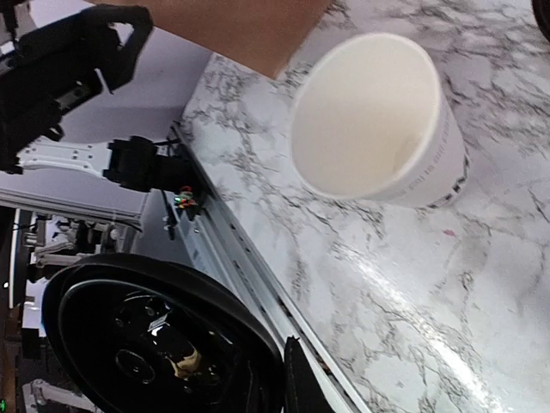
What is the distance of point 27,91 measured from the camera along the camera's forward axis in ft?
0.465

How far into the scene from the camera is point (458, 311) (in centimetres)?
16.4

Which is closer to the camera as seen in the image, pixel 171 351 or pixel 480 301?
pixel 171 351

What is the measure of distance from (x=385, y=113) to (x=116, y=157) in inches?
16.47

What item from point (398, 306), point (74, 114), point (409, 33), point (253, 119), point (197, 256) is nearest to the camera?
point (398, 306)

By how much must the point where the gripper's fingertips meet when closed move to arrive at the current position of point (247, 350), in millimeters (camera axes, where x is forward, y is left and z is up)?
(-22, 7, 13)

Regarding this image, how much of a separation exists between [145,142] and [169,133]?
260 millimetres

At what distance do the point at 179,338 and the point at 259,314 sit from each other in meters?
0.255

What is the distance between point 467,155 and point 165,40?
630 mm

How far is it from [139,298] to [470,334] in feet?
0.648

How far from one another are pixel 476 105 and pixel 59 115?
0.295 metres

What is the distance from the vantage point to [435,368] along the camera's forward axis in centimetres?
16.5

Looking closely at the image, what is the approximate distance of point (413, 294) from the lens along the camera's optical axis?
7.63 inches

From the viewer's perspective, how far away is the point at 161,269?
0.069 m

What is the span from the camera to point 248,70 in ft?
1.454

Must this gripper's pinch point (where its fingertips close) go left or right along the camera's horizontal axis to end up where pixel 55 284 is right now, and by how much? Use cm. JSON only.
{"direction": "left", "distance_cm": 6.8}

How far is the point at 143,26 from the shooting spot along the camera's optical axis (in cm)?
13.6

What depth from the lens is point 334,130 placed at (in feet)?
0.533

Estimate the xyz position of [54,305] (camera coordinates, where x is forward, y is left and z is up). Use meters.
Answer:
(0.077, 0.071, -0.033)

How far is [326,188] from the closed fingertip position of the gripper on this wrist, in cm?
8.4

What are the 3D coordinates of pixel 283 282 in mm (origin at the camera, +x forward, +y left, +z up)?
(302, -16, -82)

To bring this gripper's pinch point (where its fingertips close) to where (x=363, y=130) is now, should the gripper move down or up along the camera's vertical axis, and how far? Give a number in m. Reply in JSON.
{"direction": "up", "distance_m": 0.096}

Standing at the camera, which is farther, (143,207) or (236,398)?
(143,207)

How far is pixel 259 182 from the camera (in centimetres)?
36.5

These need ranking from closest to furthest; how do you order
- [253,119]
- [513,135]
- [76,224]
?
[513,135] → [253,119] → [76,224]

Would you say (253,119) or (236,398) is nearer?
(236,398)

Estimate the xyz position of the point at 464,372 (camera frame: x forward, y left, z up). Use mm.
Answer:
(148, -134, -114)
